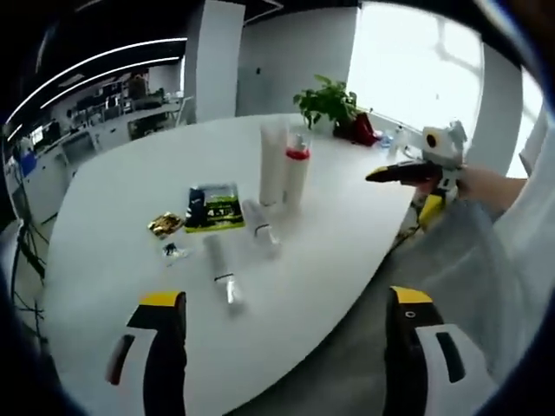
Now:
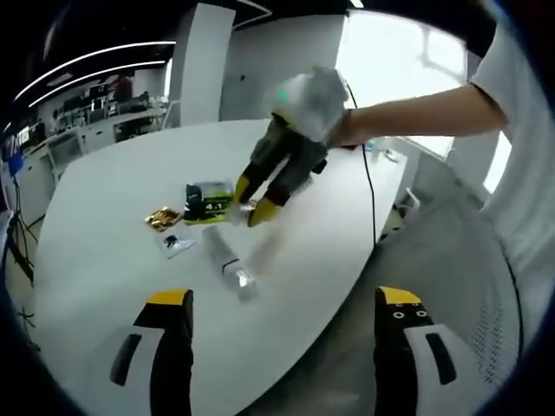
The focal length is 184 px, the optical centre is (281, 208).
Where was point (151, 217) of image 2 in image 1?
[153, 224]
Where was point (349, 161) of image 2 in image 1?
[365, 159]
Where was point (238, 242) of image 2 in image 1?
[236, 252]
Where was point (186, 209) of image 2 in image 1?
[188, 215]
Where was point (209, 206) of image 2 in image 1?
[211, 212]
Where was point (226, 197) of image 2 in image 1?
[229, 202]
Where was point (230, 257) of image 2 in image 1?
[222, 272]
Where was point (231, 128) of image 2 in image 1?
[244, 124]
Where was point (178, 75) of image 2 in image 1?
[191, 71]
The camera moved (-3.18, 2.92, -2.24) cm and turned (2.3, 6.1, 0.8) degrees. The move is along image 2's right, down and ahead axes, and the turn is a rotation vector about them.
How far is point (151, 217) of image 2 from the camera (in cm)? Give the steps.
Match in image 1: (153, 224)
Lens distortion: too large to triangulate
Depth ≈ 30.4 cm
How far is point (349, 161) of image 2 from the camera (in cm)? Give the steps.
Match in image 1: (365, 159)
Lens distortion: too large to triangulate
Depth ≈ 81.3 cm
